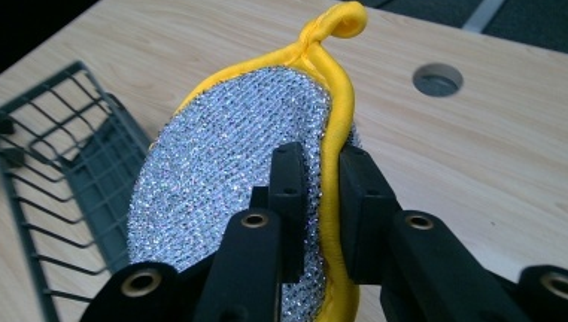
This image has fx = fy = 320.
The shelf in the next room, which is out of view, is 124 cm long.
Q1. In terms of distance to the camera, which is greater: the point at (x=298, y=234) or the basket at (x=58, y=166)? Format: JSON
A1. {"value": "basket at (x=58, y=166)"}

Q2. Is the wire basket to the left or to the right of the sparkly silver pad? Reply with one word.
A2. Left

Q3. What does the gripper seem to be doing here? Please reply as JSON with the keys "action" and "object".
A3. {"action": "gripping", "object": "sparkly silver pad with yellow edging"}

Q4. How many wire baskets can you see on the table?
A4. There is one wire basket.

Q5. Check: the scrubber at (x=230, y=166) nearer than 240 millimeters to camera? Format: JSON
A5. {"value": true}

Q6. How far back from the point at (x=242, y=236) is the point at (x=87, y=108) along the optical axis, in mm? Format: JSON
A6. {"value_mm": 246}

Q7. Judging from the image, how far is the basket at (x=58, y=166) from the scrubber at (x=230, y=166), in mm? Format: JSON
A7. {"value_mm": 300}

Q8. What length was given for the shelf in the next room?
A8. 124 cm

